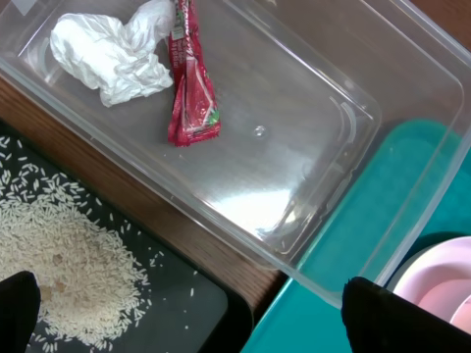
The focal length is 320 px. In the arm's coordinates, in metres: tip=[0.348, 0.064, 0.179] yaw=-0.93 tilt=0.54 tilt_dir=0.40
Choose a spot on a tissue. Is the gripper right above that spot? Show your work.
Tissue: at (103, 49)
Where the gripper would land: (161, 230)
Offset right in the picture ≈ -0.044 m
Offset up in the picture ≈ 0.130 m
Picture right, in the arm's axes = (cos(yaw), sin(yaw)) = (cos(-0.93), sin(-0.93)) = (0.598, -0.802)
Picture up, in the arm's axes = (-sin(yaw), cos(yaw)) = (0.802, 0.598)
Move = offset right · picture right + offset up · picture up = -0.044 · (0.598, -0.802) + 0.130 · (0.802, 0.598) = (0.078, 0.113) m
Goal = tip + move = (0.348, 0.064) + (0.078, 0.113) = (0.426, 0.177) m
Distance to move = √(0.078² + 0.113²) = 0.137 m
Lined up (within 0.02 m)? 0.137 ≥ 0.02, so no
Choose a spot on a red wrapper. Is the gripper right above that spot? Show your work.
Red wrapper: at (194, 127)
Where the gripper would land: (161, 230)
Offset right in the picture ≈ 0.024 m
Offset up in the picture ≈ 0.084 m
Picture right, in the arm's axes = (cos(yaw), sin(yaw)) = (cos(-0.93), sin(-0.93)) = (0.598, -0.802)
Picture up, in the arm's axes = (-sin(yaw), cos(yaw)) = (0.802, 0.598)
Move = offset right · picture right + offset up · picture up = 0.024 · (0.598, -0.802) + 0.084 · (0.802, 0.598) = (0.082, 0.031) m
Goal = tip + move = (0.348, 0.064) + (0.082, 0.031) = (0.430, 0.095) m
Distance to move = √(0.082² + 0.031²) = 0.088 m
Lined up (within 0.02 m)? 0.088 ≥ 0.02, so no
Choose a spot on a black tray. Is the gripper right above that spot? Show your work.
Black tray: at (182, 318)
Where the gripper would land: (161, 230)
Offset right in the picture ≈ 0.018 m
Offset up in the picture ≈ -0.076 m
Picture right, in the arm's axes = (cos(yaw), sin(yaw)) = (cos(-0.93), sin(-0.93)) = (0.598, -0.802)
Picture up, in the arm's axes = (-sin(yaw), cos(yaw)) = (0.802, 0.598)
Move = offset right · picture right + offset up · picture up = 0.018 · (0.598, -0.802) + (-0.076) · (0.802, 0.598) = (-0.050, -0.060) m
Goal = tip + move = (0.348, 0.064) + (-0.050, -0.060) = (0.298, 0.004) m
Distance to move = √((-0.050)² + (-0.060)²) = 0.078 m
Lined up (within 0.02 m)? 0.078 ≥ 0.02, so no
